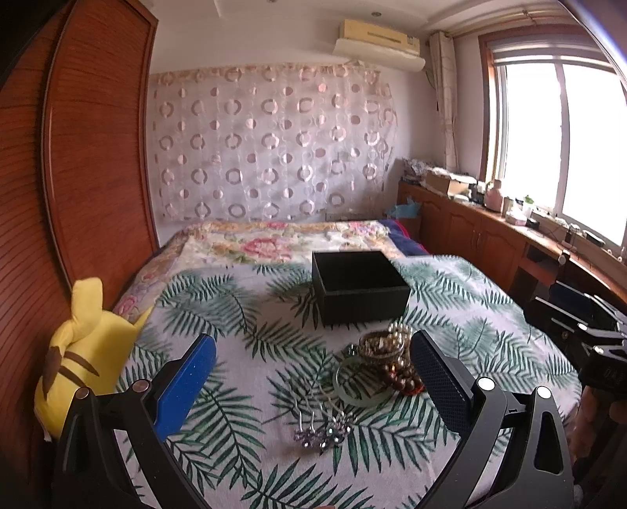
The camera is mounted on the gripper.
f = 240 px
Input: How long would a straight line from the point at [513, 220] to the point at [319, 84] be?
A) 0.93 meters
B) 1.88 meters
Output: B) 1.88 meters
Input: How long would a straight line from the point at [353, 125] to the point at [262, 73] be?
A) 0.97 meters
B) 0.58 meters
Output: A) 0.97 meters
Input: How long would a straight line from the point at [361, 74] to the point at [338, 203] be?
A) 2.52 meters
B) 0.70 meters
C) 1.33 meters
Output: C) 1.33 meters
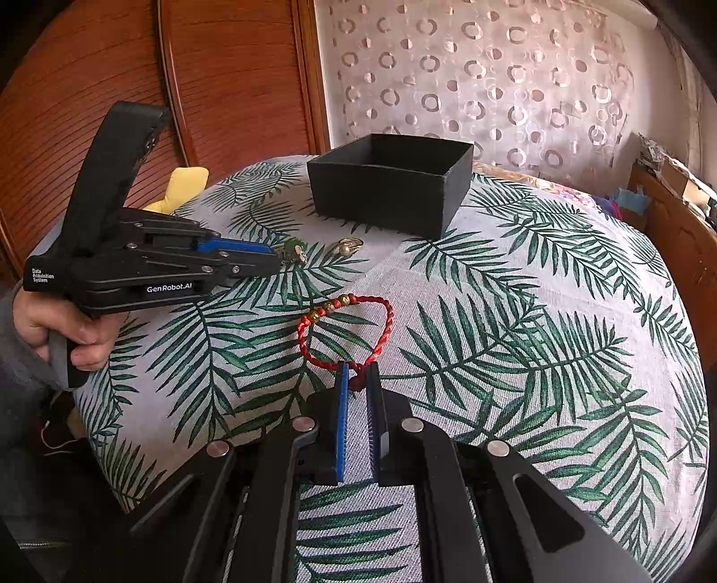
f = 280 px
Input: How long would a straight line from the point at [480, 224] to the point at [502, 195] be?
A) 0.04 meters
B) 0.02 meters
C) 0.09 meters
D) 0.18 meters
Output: C) 0.09 meters
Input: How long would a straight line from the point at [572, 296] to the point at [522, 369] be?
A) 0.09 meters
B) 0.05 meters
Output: A) 0.09 meters
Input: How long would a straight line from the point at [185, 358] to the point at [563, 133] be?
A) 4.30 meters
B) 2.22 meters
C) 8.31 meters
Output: B) 2.22 meters
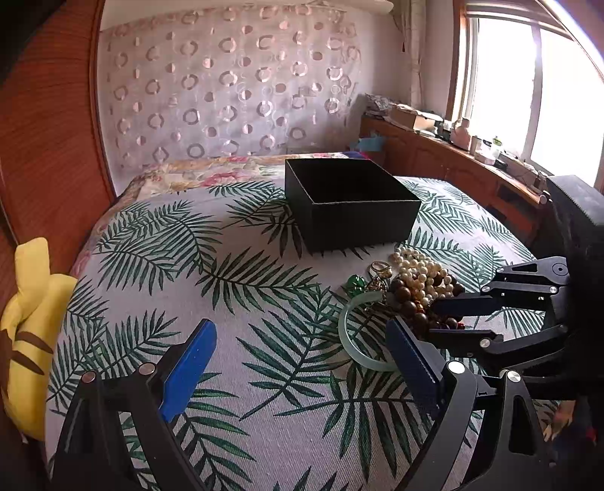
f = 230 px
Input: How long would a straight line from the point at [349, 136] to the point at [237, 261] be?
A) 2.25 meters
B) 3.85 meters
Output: A) 2.25 meters
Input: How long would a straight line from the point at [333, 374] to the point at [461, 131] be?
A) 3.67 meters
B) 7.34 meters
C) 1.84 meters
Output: C) 1.84 meters
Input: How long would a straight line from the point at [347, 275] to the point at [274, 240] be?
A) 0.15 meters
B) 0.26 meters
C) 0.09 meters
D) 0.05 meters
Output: C) 0.09 meters
